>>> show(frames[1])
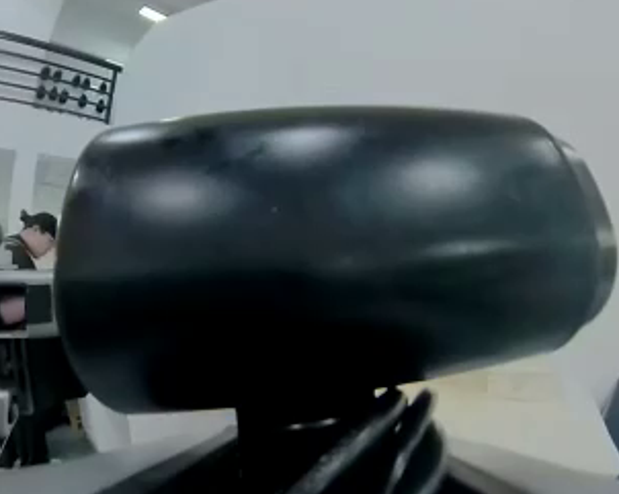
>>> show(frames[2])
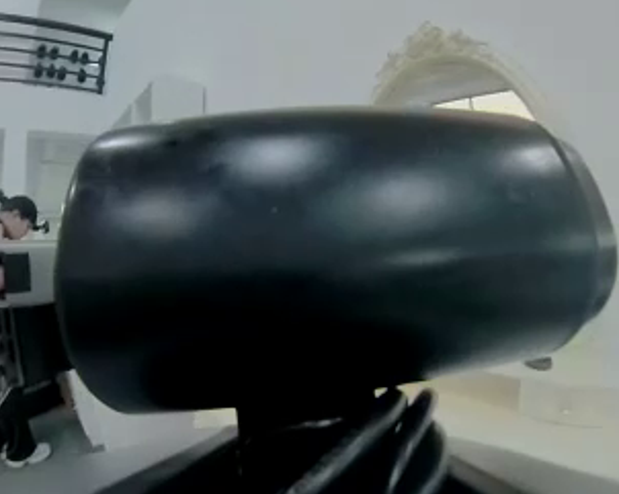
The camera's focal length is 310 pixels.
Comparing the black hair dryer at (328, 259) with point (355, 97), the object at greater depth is point (355, 97).
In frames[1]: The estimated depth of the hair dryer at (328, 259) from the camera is 6 centimetres.
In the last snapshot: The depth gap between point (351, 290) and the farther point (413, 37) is 61 centimetres.
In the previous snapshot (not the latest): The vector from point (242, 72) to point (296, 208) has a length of 185 centimetres.
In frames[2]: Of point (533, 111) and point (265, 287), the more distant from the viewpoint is point (533, 111).
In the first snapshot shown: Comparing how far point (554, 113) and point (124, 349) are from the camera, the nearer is point (124, 349).
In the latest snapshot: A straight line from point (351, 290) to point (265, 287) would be 2 centimetres long.
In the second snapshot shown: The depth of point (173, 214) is 6 centimetres.
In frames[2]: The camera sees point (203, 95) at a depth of 138 centimetres.
